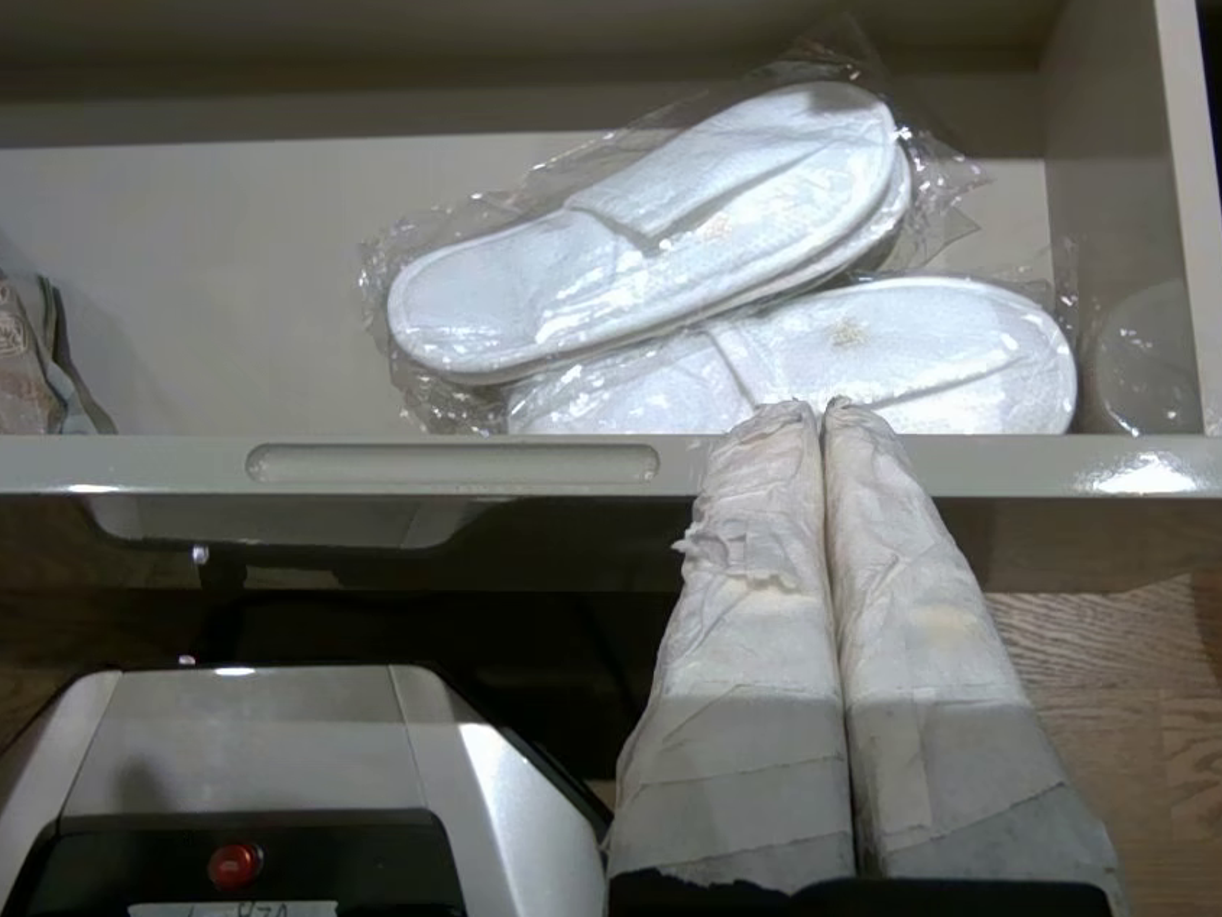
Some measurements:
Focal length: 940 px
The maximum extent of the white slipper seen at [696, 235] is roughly 263 millimetres.
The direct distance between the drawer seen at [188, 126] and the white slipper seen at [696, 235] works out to 320 millimetres.
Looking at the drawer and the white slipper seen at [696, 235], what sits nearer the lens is the white slipper.
